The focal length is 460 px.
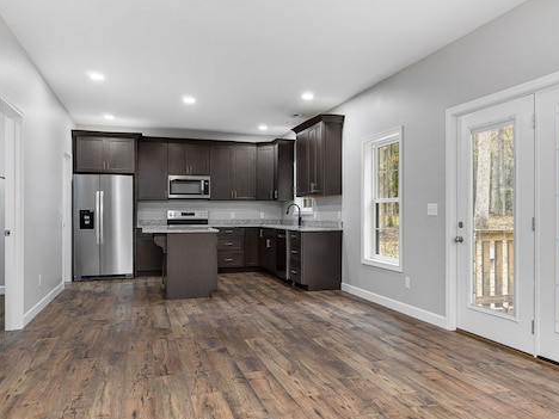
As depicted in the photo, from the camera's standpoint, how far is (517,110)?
11.3 ft

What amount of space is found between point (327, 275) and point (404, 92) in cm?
273

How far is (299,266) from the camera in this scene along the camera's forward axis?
21.0 feet

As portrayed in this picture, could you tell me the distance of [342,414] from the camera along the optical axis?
2424 mm

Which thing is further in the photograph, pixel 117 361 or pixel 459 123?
pixel 459 123

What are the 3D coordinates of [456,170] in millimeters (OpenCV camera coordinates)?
(1631, -362, 4114)

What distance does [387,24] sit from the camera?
12.4 ft

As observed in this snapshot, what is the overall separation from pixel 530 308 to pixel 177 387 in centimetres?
258

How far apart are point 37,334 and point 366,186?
153 inches

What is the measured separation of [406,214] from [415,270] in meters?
0.61

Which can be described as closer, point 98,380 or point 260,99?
point 98,380

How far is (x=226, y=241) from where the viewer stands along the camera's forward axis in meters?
8.53

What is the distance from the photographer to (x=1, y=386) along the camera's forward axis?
2.95m

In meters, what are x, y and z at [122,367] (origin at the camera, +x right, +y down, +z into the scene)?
(-1.10, 1.11, 3.27)

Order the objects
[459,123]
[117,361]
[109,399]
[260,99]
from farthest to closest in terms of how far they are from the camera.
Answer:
[260,99] > [459,123] > [117,361] > [109,399]

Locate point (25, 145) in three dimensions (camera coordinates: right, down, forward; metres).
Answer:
(-2.42, -0.62, 4.51)

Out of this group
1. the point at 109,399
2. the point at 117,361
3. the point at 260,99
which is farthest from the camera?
the point at 260,99

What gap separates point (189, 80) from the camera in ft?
17.9

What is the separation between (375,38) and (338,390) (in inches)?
118

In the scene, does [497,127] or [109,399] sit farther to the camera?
[497,127]

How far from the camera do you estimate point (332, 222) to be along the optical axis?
6.76 m

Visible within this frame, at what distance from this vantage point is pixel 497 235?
3681 millimetres

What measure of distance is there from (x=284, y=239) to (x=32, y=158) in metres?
3.59
